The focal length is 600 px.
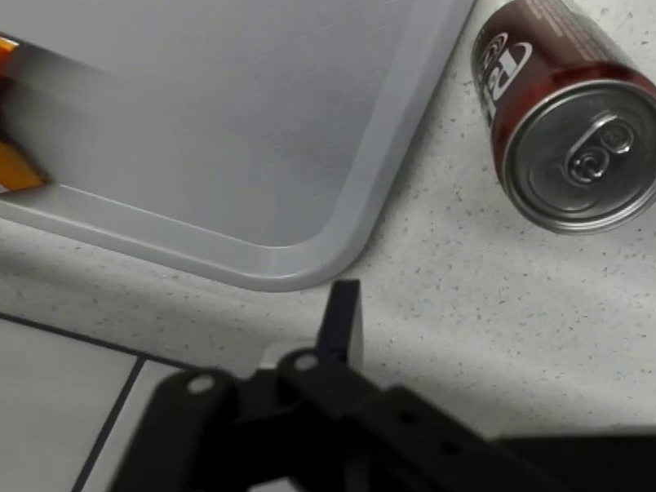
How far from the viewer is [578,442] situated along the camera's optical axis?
3.47 inches

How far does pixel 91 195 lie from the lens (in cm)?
33.0

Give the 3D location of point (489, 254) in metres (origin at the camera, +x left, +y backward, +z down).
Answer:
(-0.091, -0.327, 0.005)

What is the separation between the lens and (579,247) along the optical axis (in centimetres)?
31.7

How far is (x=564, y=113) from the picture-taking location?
16.8cm

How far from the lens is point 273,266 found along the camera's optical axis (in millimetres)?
333

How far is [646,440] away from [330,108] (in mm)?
224

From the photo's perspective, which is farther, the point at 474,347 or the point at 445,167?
the point at 474,347

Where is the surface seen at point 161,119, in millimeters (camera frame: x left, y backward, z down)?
(79, -299, -61)

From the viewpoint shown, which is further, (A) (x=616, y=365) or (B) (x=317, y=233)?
(A) (x=616, y=365)

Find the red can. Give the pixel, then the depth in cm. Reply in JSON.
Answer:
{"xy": [571, 121], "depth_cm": 16.9}

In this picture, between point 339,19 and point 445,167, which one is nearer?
point 339,19

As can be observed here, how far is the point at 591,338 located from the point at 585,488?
30.4 cm

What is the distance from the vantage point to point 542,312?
1.136ft

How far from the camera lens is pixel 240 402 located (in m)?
0.112

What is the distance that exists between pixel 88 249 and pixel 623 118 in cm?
29.3

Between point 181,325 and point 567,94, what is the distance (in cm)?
28.7

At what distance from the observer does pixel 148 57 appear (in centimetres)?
28.1
